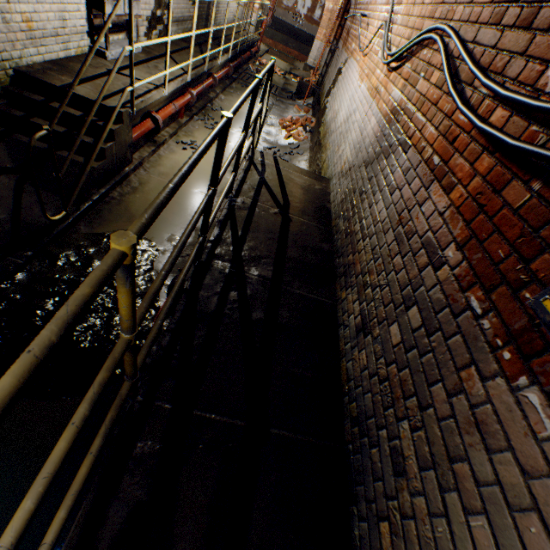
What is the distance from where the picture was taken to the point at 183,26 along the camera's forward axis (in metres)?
8.00

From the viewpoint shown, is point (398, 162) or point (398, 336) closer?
point (398, 336)

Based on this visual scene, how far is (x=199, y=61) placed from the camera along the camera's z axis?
22.3 ft

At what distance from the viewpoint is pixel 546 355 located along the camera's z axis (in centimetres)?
91

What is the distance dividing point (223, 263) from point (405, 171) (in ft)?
5.71

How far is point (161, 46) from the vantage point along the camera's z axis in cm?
650

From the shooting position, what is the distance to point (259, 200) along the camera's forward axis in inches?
138

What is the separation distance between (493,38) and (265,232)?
7.32 feet

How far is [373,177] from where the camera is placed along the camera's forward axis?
9.30ft

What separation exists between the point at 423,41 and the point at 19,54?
16.1 feet

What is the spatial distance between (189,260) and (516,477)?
2020 mm

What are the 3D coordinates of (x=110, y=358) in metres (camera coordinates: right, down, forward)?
(-0.62, 0.32, 1.04)

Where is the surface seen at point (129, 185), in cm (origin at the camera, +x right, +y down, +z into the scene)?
(-232, -143, 438)

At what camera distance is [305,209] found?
3762 millimetres

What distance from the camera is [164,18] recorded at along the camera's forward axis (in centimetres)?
679

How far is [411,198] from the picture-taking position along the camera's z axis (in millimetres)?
2008

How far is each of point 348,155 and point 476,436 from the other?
12.5 feet

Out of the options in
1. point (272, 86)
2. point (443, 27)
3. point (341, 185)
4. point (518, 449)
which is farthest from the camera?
point (272, 86)

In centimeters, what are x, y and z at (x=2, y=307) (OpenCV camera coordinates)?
(-249, 29, 251)

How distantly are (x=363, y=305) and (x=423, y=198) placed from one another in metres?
0.89

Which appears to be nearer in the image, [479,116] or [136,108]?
[479,116]

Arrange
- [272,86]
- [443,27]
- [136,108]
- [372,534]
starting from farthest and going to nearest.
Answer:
[272,86] > [136,108] > [443,27] > [372,534]

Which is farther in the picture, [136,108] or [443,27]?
[136,108]
